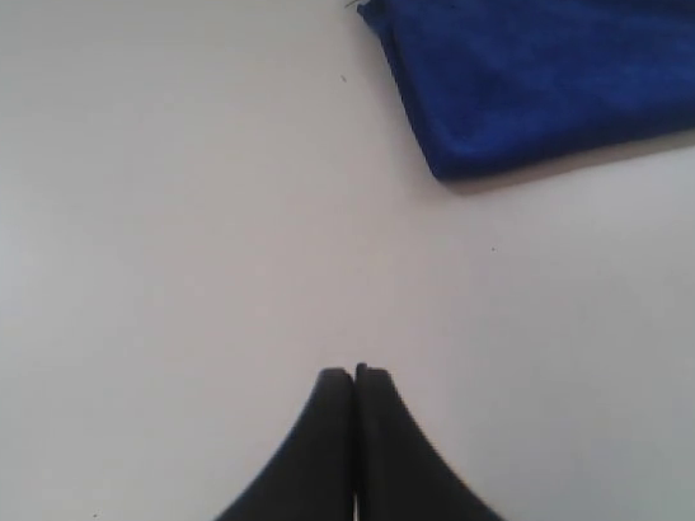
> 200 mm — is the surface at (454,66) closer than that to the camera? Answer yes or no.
No.
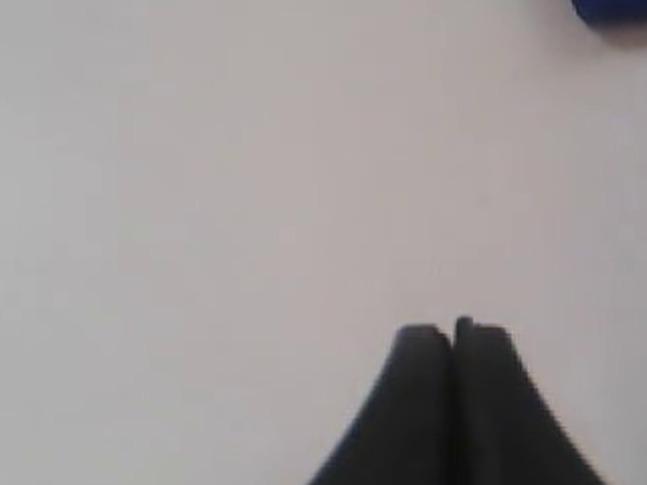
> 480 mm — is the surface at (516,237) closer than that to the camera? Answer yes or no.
Yes.
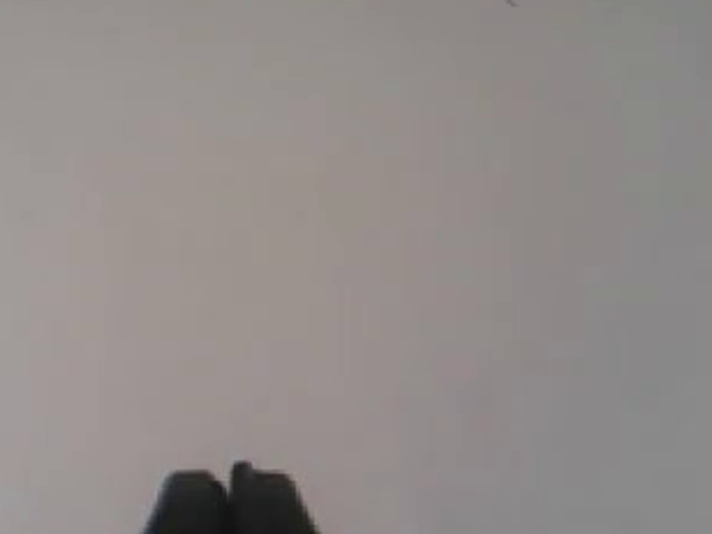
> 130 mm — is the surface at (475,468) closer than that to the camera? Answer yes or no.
No.
